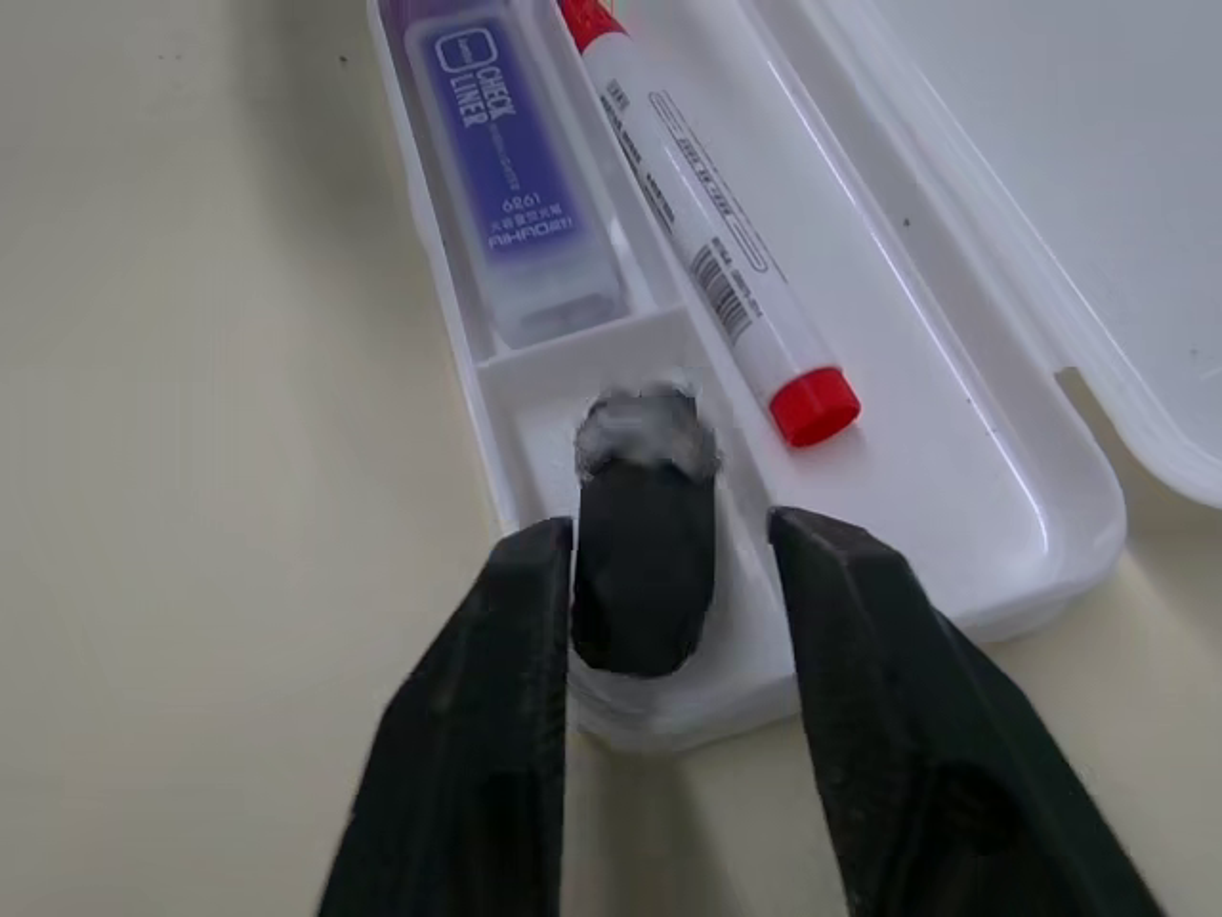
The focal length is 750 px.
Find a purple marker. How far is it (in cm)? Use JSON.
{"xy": [501, 161], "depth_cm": 14.4}
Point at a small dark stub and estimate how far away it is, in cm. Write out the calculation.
Pixel: (648, 518)
Endpoints: (645, 679), (649, 386)
Size in the image = sqrt((649 - 645)**2 + (679 - 386)**2) = 293 px
Real size ~ 4.0 cm
Depth = focal length * real size / size in the image = 750 * 4.0 / 293 = 10.2 cm
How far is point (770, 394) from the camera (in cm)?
13.2
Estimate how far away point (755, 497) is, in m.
0.131
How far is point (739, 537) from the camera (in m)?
0.126
